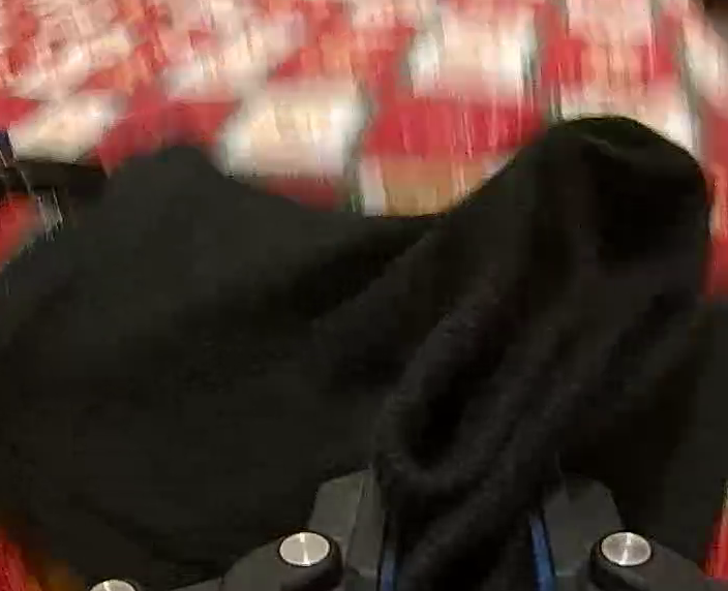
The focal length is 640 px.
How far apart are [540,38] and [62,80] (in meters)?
0.38

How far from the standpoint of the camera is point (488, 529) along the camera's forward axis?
89mm

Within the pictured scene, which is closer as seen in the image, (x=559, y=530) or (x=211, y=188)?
(x=559, y=530)

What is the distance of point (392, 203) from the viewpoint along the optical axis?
0.27 metres

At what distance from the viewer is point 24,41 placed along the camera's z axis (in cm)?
59.4

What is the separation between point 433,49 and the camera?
39.6 centimetres

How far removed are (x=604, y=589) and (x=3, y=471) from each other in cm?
19.1

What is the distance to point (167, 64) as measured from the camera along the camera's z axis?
451 millimetres

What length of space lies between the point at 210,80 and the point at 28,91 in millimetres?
188

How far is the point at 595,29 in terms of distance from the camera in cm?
40.6

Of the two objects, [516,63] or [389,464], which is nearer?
[389,464]

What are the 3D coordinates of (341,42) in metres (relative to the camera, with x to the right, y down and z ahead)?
(-0.019, -0.178, 0.426)

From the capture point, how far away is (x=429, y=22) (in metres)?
0.44

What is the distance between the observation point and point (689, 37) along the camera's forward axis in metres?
0.38

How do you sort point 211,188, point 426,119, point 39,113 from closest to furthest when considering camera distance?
point 211,188, point 426,119, point 39,113

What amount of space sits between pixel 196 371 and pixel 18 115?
36.1cm

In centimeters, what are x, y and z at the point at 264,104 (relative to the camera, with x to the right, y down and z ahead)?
(-6.1, -11.2, 36.5)

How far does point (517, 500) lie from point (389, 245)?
5.04 inches

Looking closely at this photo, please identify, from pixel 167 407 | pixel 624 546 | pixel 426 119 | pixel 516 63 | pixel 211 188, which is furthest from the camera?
pixel 516 63

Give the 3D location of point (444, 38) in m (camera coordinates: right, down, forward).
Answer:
(0.052, -0.177, 0.411)

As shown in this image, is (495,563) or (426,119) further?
(426,119)

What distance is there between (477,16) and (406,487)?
427 millimetres

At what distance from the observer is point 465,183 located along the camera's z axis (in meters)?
0.27
